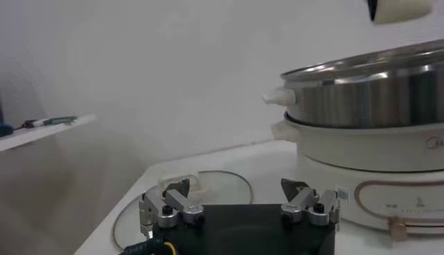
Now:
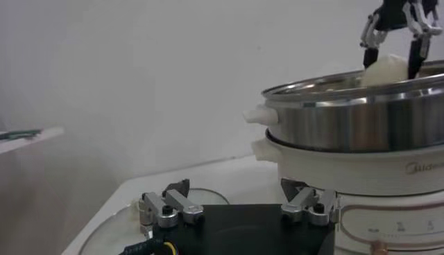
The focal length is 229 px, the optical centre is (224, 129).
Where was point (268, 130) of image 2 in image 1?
[286, 112]
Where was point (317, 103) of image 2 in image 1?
[335, 80]
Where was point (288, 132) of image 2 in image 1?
[305, 111]
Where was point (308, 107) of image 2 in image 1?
[326, 85]
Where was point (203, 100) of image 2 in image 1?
[224, 85]
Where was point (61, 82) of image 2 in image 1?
[92, 71]
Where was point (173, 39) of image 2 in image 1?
[193, 26]
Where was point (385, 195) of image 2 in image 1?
[404, 171]
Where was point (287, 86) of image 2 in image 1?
[307, 70]
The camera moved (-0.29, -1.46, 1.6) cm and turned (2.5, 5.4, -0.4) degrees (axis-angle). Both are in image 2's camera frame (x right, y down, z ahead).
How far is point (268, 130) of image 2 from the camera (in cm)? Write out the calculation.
In image 1: (286, 112)
Lens distortion: small
Without the rotation = (286, 112) rotated by (-2.5, -5.4, 0.4) degrees = (263, 123)
Shift in y = 123 − 130 = -7 px, too small to triangulate
Depth ≈ 39.1 cm
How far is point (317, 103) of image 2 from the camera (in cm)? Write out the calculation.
In image 1: (335, 80)
Lens distortion: small
Without the rotation = (335, 80) rotated by (-2.5, -5.4, 0.4) degrees = (309, 93)
Shift in y = 93 − 103 = -10 px
Pixels from centre = 93 − 129 = -36 px
Depth = (focal length × move down − pixels from centre × move ahead) / shift = (229 × (-1.46) − (-36) × 1.6) / (-10) = (-334.34 − (-57.6)) / (-10) = -276.74 / (-10) = 27.7 cm
